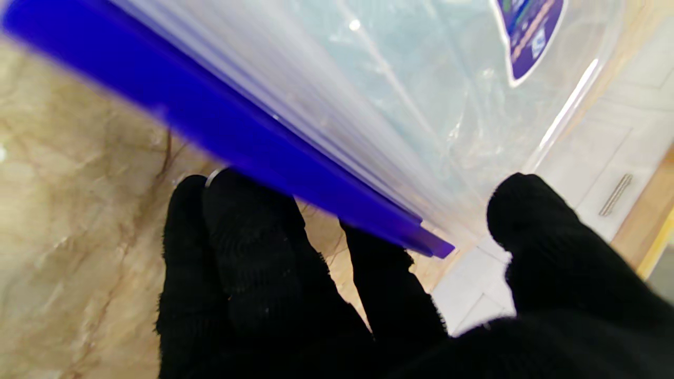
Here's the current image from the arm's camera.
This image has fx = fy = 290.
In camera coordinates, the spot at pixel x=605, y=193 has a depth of 38 centimetres.
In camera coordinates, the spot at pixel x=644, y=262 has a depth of 31 centimetres.
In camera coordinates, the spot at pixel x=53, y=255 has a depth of 10 centimetres.
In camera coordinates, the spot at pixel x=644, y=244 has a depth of 33 centimetres.
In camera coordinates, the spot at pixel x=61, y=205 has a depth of 10 centimetres.
